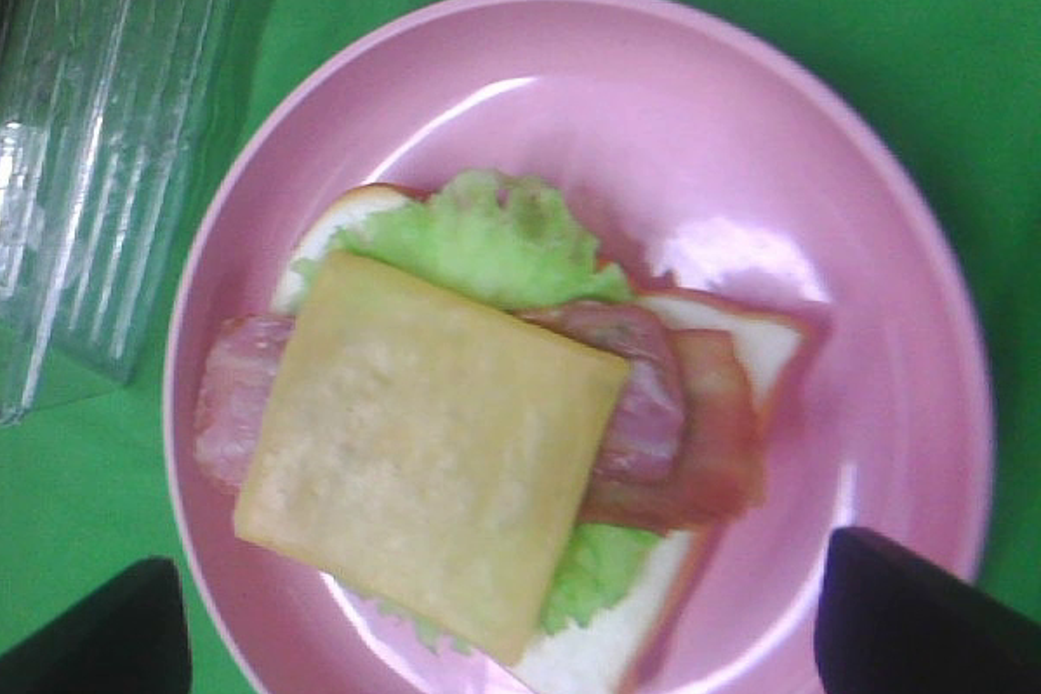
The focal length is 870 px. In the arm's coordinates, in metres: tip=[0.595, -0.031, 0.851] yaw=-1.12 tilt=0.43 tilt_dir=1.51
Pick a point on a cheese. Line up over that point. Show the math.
Cheese: at (433, 430)
Spot straight below the gripper: (609, 468)
Gap right in the picture ~ -0.047 m
Gap up in the picture ~ 0.003 m
Picture right, in the arm's axes = (cos(yaw), sin(yaw)) = (cos(-1.12), sin(-1.12)) = (0.436, -0.900)
Picture up, in the arm's axes = (-sin(yaw), cos(yaw)) = (0.900, 0.436)
Move = gap right * picture right + gap up * picture up = -0.047 * (0.436, -0.900) + 0.003 * (0.900, 0.436) = (-0.018, 0.044) m
Target = tip + move = (0.595, -0.031) + (-0.018, 0.044) = (0.577, 0.013) m
Length of the move = sqrt((-0.018)**2 + 0.044**2) = 0.048 m
Lined up to begin with (within 0.02 m)? 0.048 >= 0.02, so no
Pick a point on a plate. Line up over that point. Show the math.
Plate: at (718, 169)
Spot straight below the gripper: (609, 468)
Gap right in the picture ~ 0.017 m
Gap up in the picture ~ 0.067 m
Picture right, in the arm's axes = (cos(yaw), sin(yaw)) = (cos(-1.12), sin(-1.12)) = (0.436, -0.900)
Picture up, in the arm's axes = (-sin(yaw), cos(yaw)) = (0.900, 0.436)
Move = gap right * picture right + gap up * picture up = 0.017 * (0.436, -0.900) + 0.067 * (0.900, 0.436) = (0.068, 0.014) m
Target = tip + move = (0.595, -0.031) + (0.068, 0.014) = (0.663, -0.017) m
Length of the move = sqrt(0.068**2 + 0.014**2) = 0.069 m
Lined up to begin with (within 0.02 m)? 0.069 >= 0.02, so no
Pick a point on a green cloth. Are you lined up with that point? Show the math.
Green cloth: at (51, 503)
Spot straight below the gripper: (609, 468)
Gap right in the picture ~ -0.217 m
Gap up in the picture ~ -0.046 m
Picture right, in the arm's axes = (cos(yaw), sin(yaw)) = (cos(-1.12), sin(-1.12)) = (0.436, -0.900)
Picture up, in the arm's axes = (-sin(yaw), cos(yaw)) = (0.900, 0.436)
Move = gap right * picture right + gap up * picture up = -0.217 * (0.436, -0.900) + (-0.046) * (0.900, 0.436) = (-0.136, 0.175) m
Target = tip + move = (0.595, -0.031) + (-0.136, 0.175) = (0.459, 0.144) m
Length of the move = sqrt((-0.136)**2 + 0.175**2) = 0.222 m
Lined up (within 0.02 m)? 0.222 >= 0.02, so no
